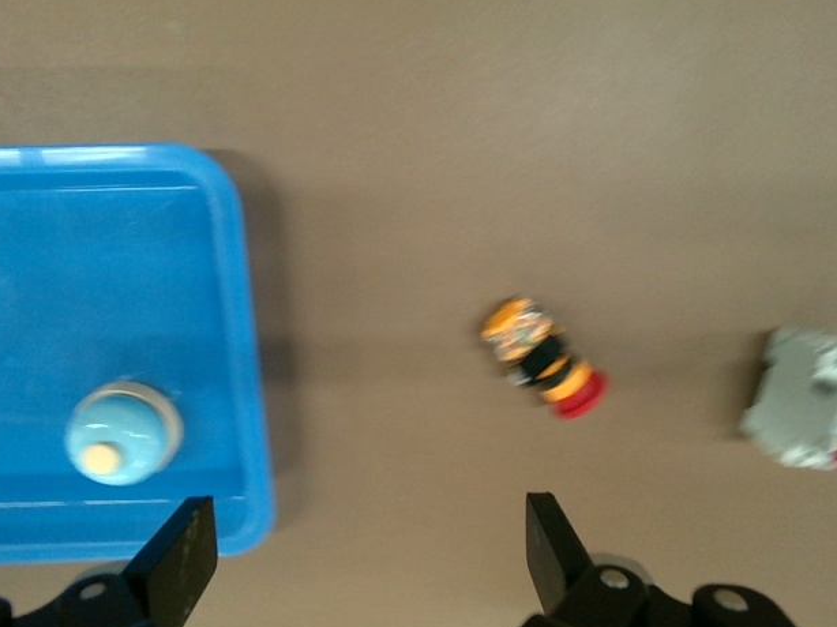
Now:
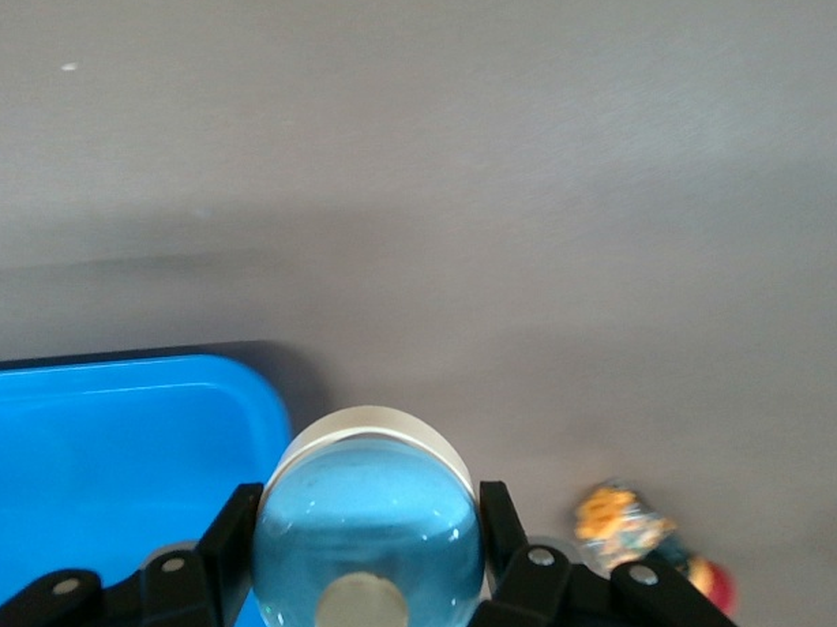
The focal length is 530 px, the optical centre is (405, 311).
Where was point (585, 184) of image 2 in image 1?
[504, 24]
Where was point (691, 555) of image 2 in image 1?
[576, 357]
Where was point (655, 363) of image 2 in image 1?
[557, 192]
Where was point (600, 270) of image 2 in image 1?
[514, 104]
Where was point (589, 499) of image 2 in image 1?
[497, 310]
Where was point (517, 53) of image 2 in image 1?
out of view
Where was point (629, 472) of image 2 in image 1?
[531, 289]
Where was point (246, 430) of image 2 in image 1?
[208, 227]
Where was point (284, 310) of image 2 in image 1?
[244, 120]
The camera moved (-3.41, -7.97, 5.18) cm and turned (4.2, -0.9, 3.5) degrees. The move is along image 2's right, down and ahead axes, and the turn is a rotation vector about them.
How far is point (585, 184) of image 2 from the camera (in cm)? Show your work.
Match in image 1: (504, 24)
Lens distortion: small
With the camera's turn undone = (504, 24) rotated by (-4.2, 0.9, -3.5) degrees = (493, 66)
Shift in y = 66 - 184 = -118 px
Pixels from centre = 66 - 311 = -245 px
Depth = (focal length * move down - pixels from centre * move ahead) / shift = (530 * (-7.97) - (-245) * 5.18) / (-118) = (-4224.1 - (-1269.1)) / (-118) = -2955 / (-118) = 25.0 cm
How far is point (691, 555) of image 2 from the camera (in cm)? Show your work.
Match in image 1: (576, 357)
Lens distortion: small
With the camera's turn undone = (576, 357) rotated by (-4.2, 0.9, -3.5) degrees = (590, 386)
Shift in y = 386 - 555 = -169 px
Pixels from centre = 386 - 311 = 75 px
Depth = (focal length * move down - pixels from centre * move ahead) / shift = (530 * (-7.97) - 75 * 5.18) / (-169) = (-4224.1 - 388.5) / (-169) = -4612.6 / (-169) = 27.3 cm
